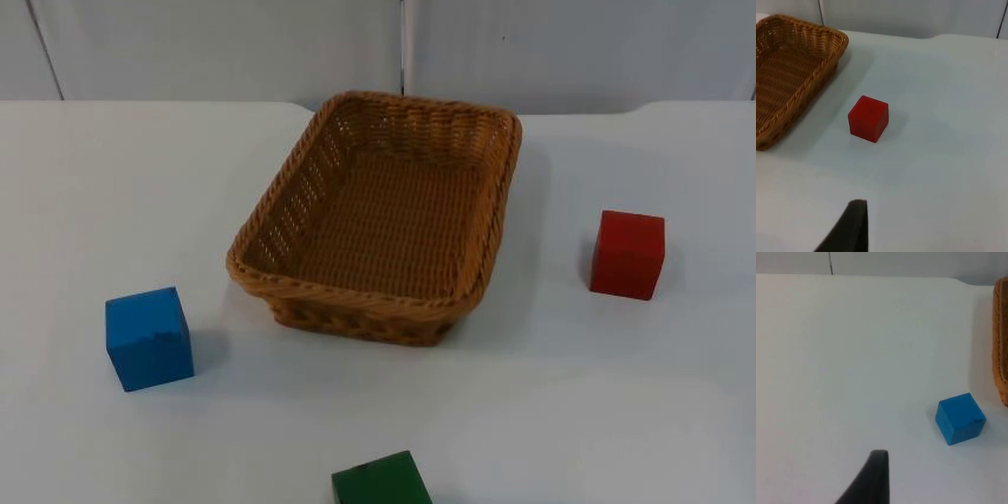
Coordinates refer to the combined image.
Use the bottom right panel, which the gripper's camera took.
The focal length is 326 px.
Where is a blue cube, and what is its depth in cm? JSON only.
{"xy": [961, 418], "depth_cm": 44.3}
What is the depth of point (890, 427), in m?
0.486
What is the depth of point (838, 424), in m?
0.483
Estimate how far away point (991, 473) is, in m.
0.449
